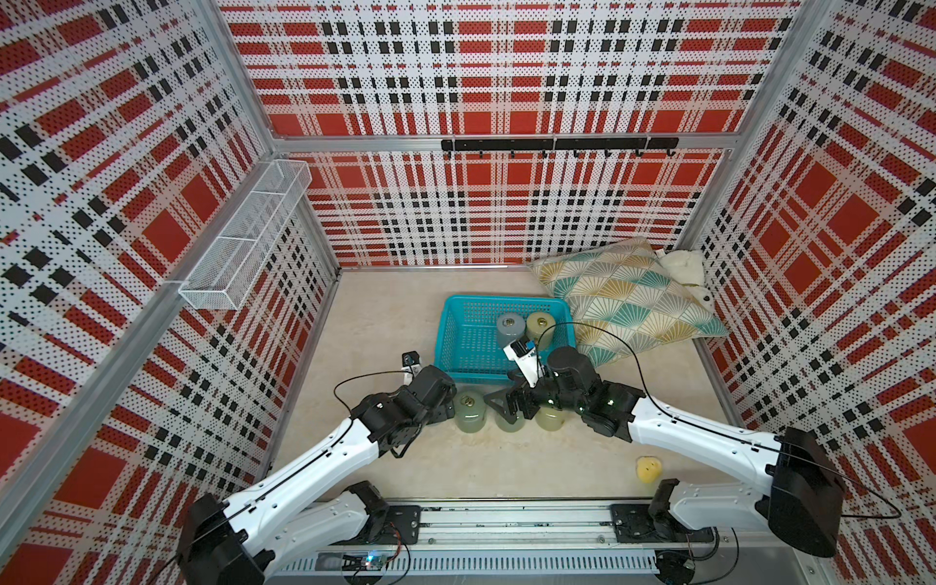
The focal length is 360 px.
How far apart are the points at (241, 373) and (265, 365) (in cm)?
8.9
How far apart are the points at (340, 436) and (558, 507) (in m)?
0.533
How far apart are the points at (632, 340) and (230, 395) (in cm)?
94.5
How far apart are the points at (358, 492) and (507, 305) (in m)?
0.744
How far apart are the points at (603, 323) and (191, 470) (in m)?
0.921
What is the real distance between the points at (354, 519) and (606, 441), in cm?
57.6
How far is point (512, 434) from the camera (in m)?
0.877
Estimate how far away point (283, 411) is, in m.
0.965
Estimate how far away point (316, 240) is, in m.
1.134
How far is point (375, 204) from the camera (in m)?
1.091
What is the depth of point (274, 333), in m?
0.952
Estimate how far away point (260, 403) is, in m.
0.884
